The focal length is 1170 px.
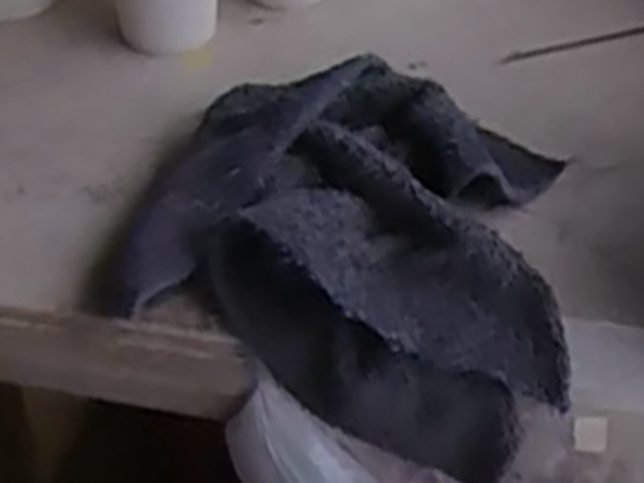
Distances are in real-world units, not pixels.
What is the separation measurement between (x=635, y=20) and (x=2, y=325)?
38.5 cm

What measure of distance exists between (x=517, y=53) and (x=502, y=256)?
210 millimetres

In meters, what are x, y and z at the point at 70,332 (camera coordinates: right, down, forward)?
(-0.101, 0.037, 0.477)

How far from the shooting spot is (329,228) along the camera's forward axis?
0.45 m

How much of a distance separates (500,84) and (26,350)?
0.928ft

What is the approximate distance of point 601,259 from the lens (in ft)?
1.65

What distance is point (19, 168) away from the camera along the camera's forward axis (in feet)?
1.78

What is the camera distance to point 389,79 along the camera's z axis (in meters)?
0.56

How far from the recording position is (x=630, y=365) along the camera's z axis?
0.45 meters

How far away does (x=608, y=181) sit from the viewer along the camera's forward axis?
54.0cm

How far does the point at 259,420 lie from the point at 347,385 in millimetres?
40

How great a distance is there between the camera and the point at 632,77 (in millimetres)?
612

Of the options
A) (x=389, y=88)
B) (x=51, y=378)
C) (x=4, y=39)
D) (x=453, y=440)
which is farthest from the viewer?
(x=4, y=39)

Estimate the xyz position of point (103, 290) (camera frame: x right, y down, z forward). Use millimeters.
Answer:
(-87, 20, 475)

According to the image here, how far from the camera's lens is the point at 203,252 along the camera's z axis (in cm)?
45.3

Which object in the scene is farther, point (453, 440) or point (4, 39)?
point (4, 39)

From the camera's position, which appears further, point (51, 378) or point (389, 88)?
point (389, 88)

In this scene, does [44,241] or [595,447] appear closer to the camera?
[595,447]

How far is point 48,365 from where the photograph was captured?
1.589 feet

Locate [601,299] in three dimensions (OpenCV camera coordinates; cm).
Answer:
(11.7, 2.5, 48.4)

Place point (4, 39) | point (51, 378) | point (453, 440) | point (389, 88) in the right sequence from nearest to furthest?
point (453, 440) < point (51, 378) < point (389, 88) < point (4, 39)

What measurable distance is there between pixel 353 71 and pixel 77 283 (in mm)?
158

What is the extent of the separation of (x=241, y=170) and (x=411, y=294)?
0.09 m
